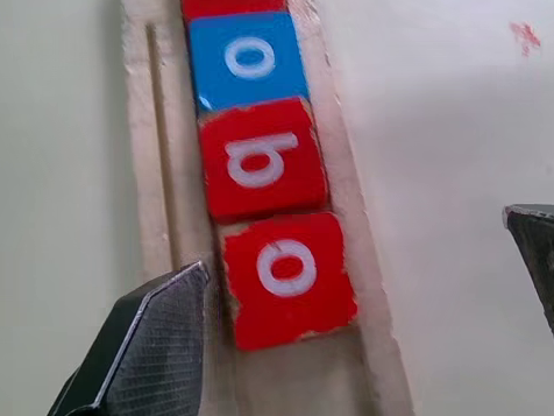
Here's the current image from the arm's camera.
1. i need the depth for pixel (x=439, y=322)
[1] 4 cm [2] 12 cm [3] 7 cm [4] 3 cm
2
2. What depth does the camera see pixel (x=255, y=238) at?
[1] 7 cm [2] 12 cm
2
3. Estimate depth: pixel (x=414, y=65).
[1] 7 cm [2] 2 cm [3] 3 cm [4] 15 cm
4
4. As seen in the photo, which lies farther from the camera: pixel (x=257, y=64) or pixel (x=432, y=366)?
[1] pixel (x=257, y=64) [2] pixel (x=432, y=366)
1
